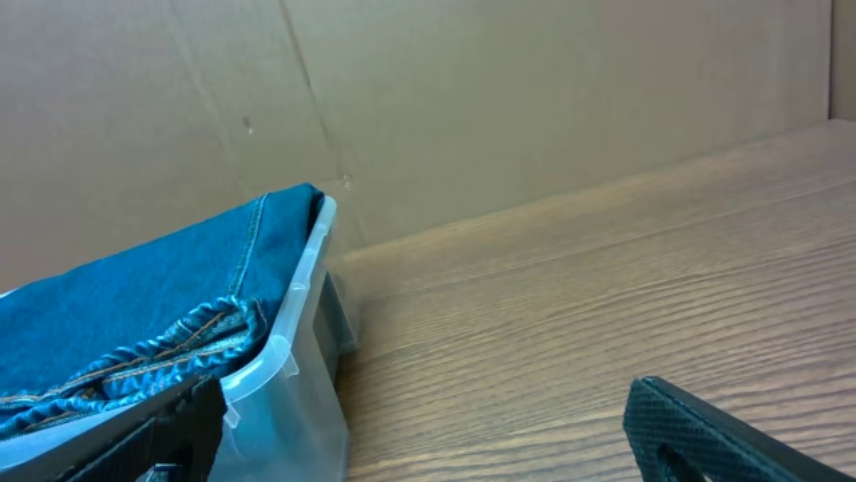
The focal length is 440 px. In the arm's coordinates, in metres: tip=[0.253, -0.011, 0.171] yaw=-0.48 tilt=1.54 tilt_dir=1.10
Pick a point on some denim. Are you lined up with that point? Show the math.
Denim: at (177, 300)
Spot straight below the gripper: below the picture
Gap right in the picture: about -0.212 m
Gap up in the picture: about 0.201 m
Picture right, in the arm's axes = (cos(yaw), sin(yaw)) = (cos(-0.48), sin(-0.48)) = (0.887, -0.462)
Picture up, in the arm's axes = (-sin(yaw), cos(yaw)) = (0.462, 0.887)
Move = gap right * picture right + gap up * picture up = -0.212 * (0.887, -0.462) + 0.201 * (0.462, 0.887) = (-0.095, 0.276) m
Goal = tip + move = (0.253, -0.011) + (-0.095, 0.276) = (0.158, 0.265) m
Length of the move = sqrt((-0.095)^2 + 0.276^2) = 0.292 m
Lined up (within 0.02 m)? 0.292 >= 0.02, so no
